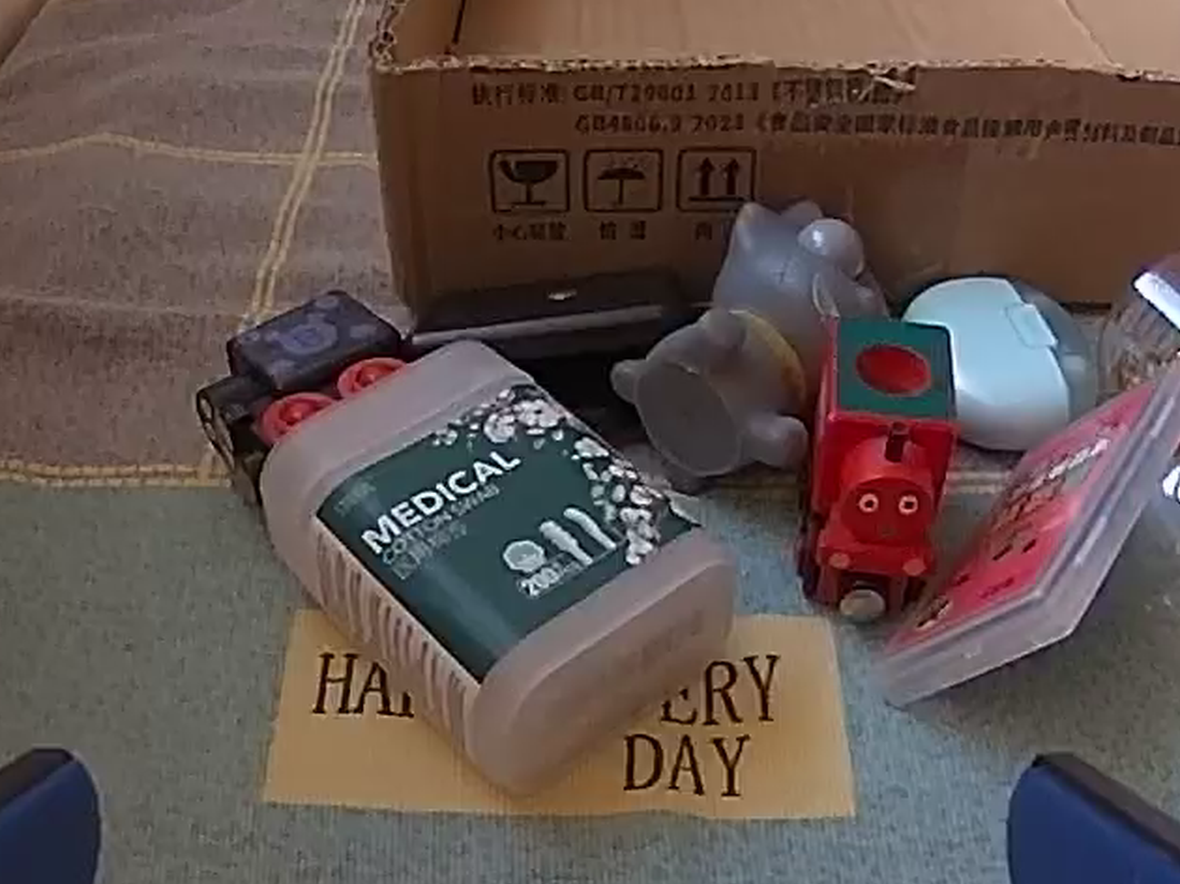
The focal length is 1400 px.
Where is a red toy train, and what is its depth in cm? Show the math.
Location: (888, 397)
Opposite edges: (852, 619), (902, 321)
Size in the image = √((902 − 852)² + (619 − 321)²) = 302 px
True size ≈ 6.7 cm
Distance from the camera = focal length × true size / size in the image = 1400 × 6.7 / 302 = 31.1 cm
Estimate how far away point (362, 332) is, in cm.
34.4
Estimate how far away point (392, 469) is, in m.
0.28
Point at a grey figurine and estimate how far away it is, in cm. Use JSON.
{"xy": [722, 397], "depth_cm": 31.0}
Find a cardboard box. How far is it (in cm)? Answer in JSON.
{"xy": [669, 17], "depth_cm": 50.4}
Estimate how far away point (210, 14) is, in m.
0.53
